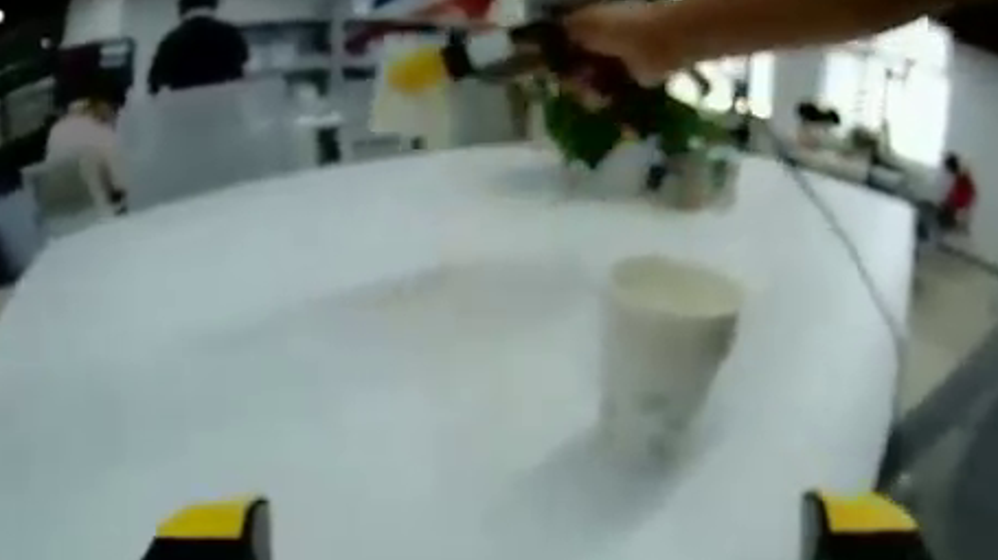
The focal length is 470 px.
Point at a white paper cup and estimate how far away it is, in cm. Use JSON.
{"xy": [670, 310], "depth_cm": 20.6}
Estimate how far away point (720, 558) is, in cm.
19.4
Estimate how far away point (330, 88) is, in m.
4.539
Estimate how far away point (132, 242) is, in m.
0.588
